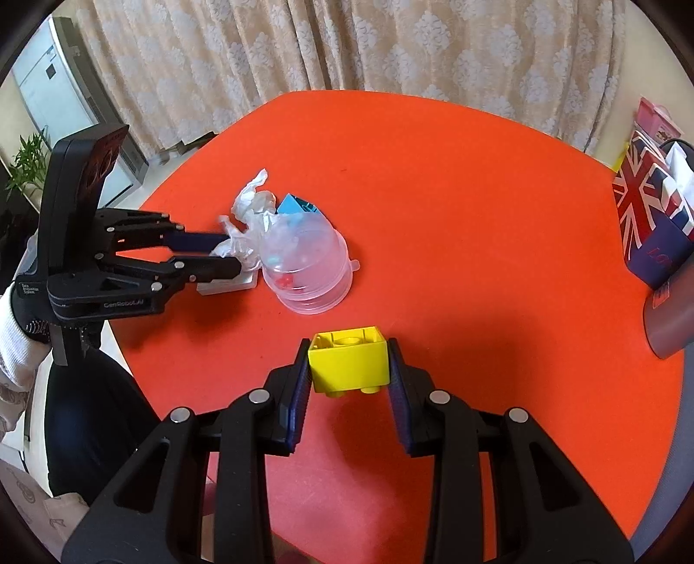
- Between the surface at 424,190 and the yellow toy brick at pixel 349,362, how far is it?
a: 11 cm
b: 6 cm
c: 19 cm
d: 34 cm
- c: 19 cm
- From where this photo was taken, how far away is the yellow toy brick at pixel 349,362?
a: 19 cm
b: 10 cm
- b: 10 cm
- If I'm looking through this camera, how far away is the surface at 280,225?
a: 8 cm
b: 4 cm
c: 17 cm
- c: 17 cm
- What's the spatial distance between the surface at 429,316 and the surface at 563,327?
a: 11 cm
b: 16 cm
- a: 11 cm
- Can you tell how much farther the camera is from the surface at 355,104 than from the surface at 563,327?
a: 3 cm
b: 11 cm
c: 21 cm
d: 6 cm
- c: 21 cm
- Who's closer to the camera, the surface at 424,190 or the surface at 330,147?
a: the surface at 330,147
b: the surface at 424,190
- b: the surface at 424,190
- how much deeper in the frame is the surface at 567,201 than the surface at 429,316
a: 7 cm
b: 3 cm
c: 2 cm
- b: 3 cm
